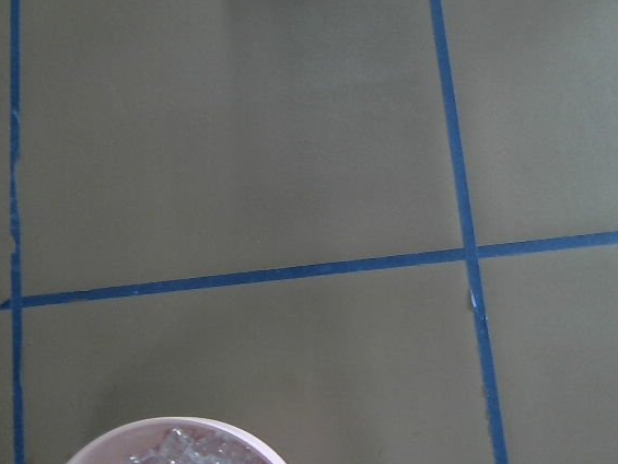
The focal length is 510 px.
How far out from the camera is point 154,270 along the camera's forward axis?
0.45m

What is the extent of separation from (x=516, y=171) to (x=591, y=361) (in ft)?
0.54

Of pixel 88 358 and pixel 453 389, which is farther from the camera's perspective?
pixel 88 358

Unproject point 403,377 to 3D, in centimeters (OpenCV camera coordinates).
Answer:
(7.7, 11.8, 40.9)

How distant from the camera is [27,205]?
1.565ft

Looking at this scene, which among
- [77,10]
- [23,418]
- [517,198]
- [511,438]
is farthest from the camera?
[77,10]

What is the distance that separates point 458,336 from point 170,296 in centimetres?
24.8

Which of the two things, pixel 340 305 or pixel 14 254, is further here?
pixel 14 254

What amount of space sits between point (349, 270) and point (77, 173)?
268 mm

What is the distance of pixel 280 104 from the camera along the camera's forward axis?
457 millimetres

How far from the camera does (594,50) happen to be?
1.400 ft

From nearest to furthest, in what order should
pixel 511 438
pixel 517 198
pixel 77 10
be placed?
pixel 511 438 < pixel 517 198 < pixel 77 10

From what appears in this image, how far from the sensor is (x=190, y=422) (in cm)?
33.2

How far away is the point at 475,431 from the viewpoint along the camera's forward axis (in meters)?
0.40

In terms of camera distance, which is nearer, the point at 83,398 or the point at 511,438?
the point at 511,438

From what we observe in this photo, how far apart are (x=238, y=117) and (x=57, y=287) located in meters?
0.22

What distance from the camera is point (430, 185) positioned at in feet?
1.41

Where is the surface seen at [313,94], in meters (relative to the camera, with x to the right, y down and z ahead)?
(0.004, -0.123, 0.455)

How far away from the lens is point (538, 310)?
40.3 cm

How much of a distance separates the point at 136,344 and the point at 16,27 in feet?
1.10

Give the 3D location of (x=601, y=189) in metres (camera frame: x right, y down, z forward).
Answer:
(0.240, -0.035, 0.410)

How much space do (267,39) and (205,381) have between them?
0.31 m

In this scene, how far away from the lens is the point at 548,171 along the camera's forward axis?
16.43 inches
